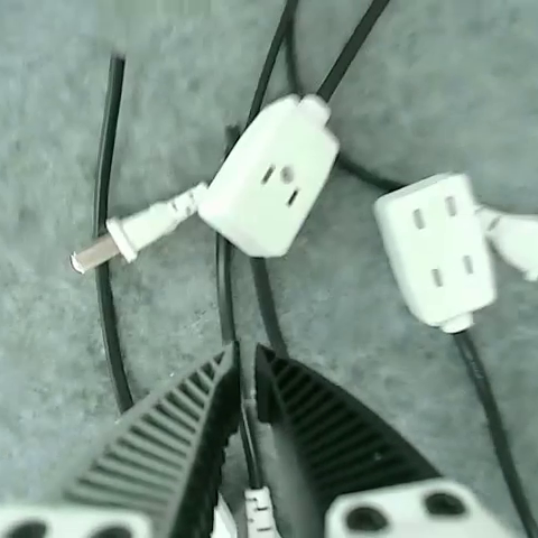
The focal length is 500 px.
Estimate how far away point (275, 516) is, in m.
0.194
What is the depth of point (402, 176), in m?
0.201
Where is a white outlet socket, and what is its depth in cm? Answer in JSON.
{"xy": [434, 240], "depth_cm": 17.8}
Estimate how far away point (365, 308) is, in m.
0.199
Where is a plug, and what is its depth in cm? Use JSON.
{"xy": [265, 189], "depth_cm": 17.1}
